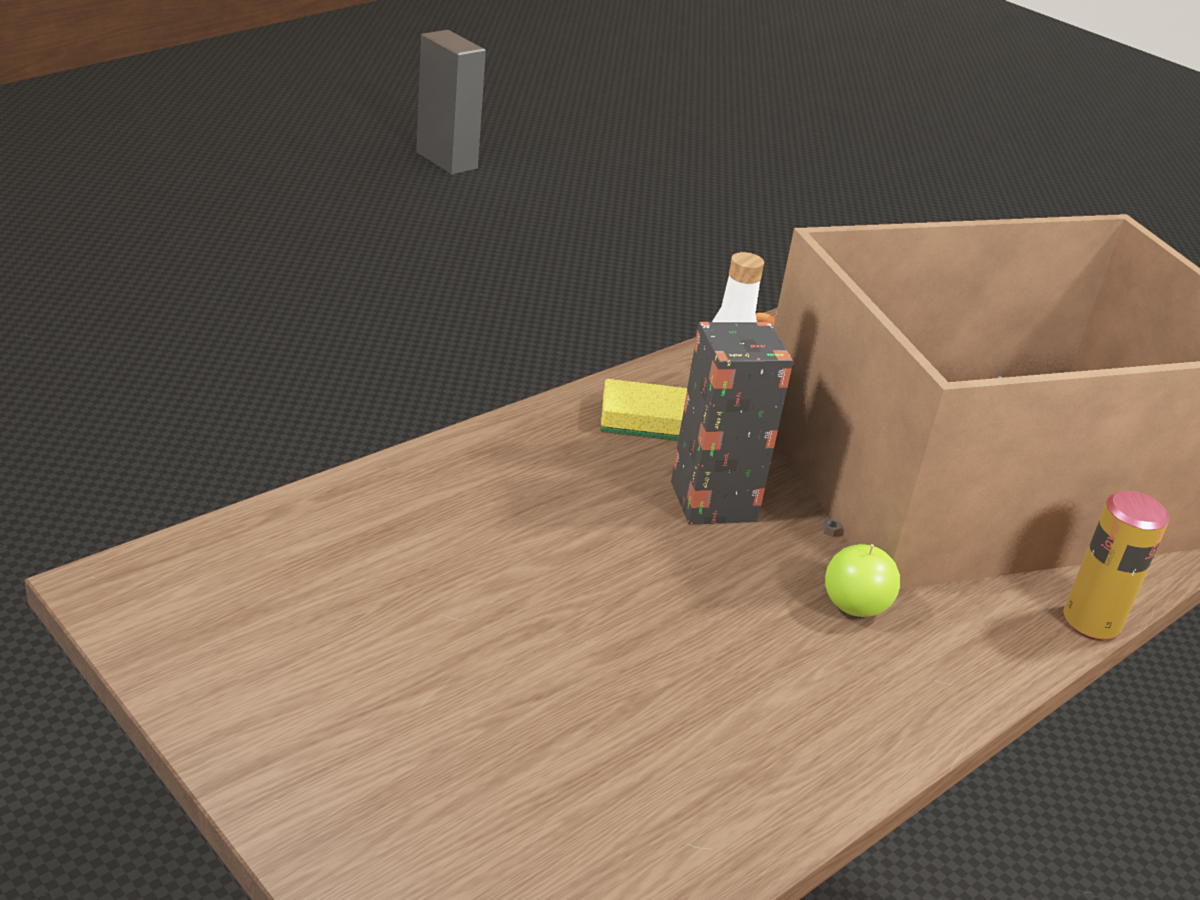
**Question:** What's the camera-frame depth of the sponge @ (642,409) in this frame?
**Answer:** 4.7 ft.

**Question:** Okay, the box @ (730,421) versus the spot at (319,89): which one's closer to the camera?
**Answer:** The box @ (730,421).

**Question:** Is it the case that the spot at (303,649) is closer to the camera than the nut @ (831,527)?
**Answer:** Yes.

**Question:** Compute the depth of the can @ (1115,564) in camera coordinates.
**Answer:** 4.0 ft.

